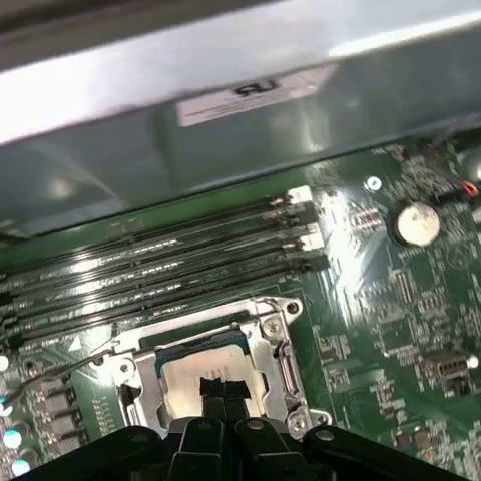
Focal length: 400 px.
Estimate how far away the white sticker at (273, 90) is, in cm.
7.8
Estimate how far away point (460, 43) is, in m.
0.079
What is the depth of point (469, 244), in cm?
19.2
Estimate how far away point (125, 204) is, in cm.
17.8
